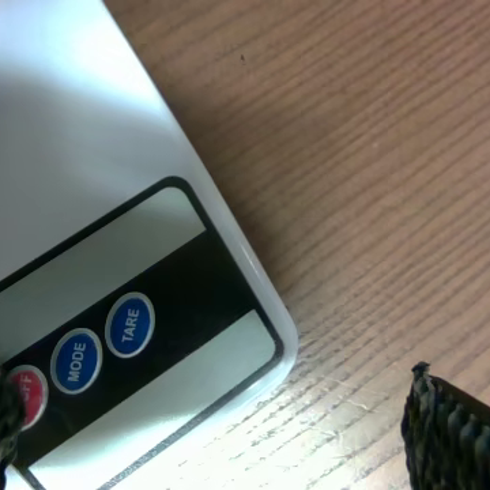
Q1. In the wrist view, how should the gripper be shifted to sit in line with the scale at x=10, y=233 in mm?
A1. Approximately 42mm left and 34mm up.

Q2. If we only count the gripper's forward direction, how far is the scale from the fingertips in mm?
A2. 13mm more.

